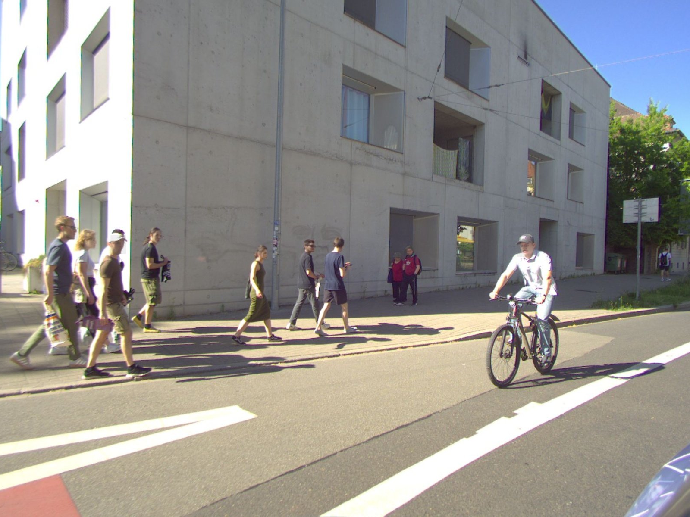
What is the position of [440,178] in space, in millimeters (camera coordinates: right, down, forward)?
(3337, -2698, 15076)

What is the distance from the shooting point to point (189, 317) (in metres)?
8.66

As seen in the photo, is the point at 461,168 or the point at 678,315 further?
the point at 461,168

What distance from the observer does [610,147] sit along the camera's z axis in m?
28.4

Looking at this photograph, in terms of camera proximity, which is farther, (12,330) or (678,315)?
(678,315)

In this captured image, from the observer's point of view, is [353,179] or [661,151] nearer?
[353,179]

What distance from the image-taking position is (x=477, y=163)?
17.5 metres

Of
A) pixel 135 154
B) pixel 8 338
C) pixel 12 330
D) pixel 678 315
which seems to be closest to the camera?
pixel 8 338

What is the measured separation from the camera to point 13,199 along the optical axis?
68.4 ft

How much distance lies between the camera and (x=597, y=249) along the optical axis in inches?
1076

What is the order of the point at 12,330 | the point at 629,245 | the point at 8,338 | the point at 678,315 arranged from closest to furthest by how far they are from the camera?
the point at 8,338
the point at 12,330
the point at 678,315
the point at 629,245

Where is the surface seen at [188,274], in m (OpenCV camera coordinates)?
(-3.27, 0.32, 8.84)

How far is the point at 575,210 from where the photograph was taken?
24.4 meters

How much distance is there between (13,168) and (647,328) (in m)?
26.4

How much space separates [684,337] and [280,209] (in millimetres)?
8790

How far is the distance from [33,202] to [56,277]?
14.1 m

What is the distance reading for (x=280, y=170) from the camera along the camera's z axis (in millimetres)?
9954

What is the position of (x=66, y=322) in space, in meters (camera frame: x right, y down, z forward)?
(-3.61, 0.80, 5.47)

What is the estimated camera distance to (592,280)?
875 inches

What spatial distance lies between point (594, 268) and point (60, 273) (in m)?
28.9

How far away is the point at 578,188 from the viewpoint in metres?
25.4

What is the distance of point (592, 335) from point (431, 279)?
6.58 m

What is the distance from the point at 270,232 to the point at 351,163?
3361 millimetres
